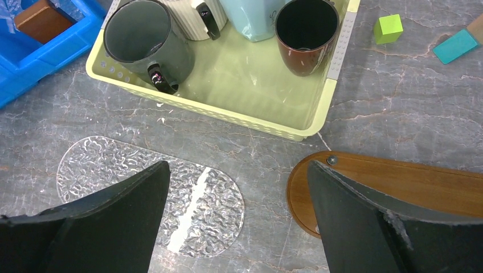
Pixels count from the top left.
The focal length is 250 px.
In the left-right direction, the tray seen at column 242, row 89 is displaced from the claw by 0.004 metres right.
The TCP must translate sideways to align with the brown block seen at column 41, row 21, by 0.283 metres left.
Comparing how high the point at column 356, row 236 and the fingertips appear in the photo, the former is lower.
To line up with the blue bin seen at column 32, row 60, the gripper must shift left.
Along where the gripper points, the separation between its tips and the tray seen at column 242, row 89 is 0.191 metres.
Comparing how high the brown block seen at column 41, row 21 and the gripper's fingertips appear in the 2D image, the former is higher.
